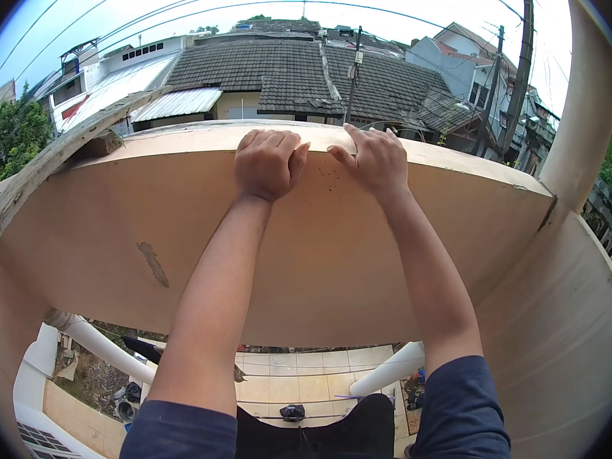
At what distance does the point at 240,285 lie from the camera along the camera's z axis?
250 mm

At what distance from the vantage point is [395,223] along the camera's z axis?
337 mm

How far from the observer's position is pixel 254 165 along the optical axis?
328 mm

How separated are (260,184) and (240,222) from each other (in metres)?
0.07

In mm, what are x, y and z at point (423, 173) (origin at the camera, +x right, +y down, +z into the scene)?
(220, -104, 392)

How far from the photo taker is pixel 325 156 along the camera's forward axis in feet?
1.22

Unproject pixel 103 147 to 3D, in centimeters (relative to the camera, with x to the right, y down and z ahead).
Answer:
(-42.6, -17.4, 33.0)

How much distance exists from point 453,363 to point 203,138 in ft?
1.79

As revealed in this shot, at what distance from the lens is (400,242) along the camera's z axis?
336 millimetres

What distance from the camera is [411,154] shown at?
0.41 meters

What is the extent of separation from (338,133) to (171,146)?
0.32 meters

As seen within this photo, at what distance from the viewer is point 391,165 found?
342mm

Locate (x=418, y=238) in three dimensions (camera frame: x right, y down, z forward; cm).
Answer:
(16.0, 1.3, 30.8)

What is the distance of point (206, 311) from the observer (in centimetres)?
20.0

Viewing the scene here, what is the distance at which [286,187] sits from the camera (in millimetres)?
355
